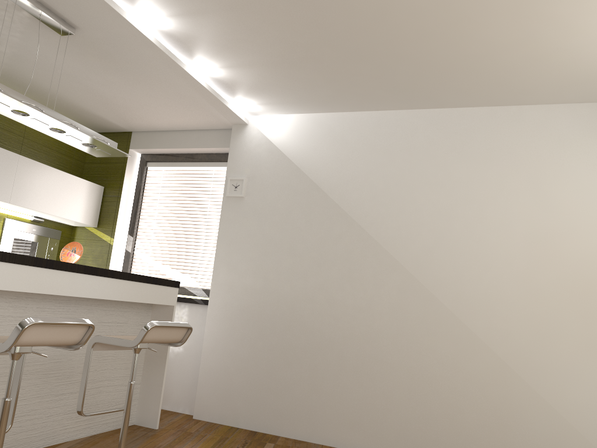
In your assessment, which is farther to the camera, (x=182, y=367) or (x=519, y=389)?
(x=182, y=367)

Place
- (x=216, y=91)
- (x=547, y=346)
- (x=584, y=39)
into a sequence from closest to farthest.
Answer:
1. (x=584, y=39)
2. (x=547, y=346)
3. (x=216, y=91)

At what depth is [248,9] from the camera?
3.13 metres

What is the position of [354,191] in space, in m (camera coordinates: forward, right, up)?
(4.35, 0.47, 0.28)

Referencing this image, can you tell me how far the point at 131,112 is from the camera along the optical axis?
191 inches

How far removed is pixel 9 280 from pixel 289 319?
2223mm

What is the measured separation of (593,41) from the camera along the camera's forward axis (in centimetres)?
307

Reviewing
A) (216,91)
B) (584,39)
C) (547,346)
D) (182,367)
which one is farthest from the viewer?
(182,367)

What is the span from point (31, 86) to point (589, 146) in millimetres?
4540

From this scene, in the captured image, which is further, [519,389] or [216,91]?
[216,91]

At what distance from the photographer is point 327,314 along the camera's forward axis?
13.8ft

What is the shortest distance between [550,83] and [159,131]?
143 inches

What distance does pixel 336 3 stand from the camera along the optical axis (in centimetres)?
298

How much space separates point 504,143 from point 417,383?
195cm

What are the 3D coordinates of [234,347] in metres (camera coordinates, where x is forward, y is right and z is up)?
(4.45, -0.55, -1.06)

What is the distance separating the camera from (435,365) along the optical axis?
3858 millimetres

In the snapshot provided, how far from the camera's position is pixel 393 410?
12.8 feet

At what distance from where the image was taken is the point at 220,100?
4.35m

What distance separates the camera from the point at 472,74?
3.62 metres

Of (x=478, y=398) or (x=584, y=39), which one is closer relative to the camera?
(x=584, y=39)

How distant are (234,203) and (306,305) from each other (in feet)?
3.83

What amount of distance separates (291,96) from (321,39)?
3.18 ft

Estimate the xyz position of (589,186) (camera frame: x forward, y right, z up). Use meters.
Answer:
(3.74, 2.11, 0.27)
